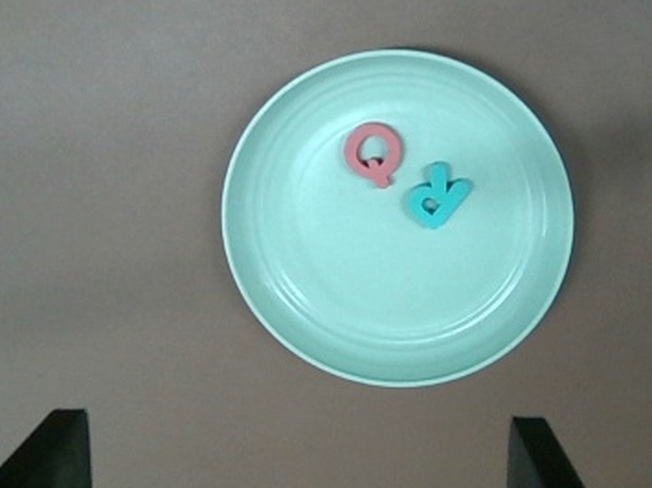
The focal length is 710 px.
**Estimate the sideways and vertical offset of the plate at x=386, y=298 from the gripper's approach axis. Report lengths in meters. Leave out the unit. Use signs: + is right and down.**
[0.035, 0.033]

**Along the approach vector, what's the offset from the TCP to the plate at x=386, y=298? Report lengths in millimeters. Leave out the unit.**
270

